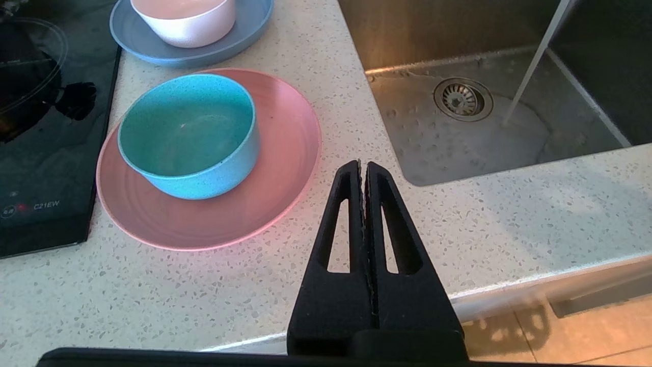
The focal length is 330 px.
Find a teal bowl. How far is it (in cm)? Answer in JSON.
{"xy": [189, 138], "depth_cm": 32.8}
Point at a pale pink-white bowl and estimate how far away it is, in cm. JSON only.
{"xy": [191, 23], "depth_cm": 36.8}
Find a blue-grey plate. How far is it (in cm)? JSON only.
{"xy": [134, 36], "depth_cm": 39.6}
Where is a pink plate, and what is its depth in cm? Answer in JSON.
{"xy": [173, 223], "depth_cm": 29.3}
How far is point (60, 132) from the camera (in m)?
0.348
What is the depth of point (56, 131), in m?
0.349
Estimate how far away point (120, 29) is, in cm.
39.1
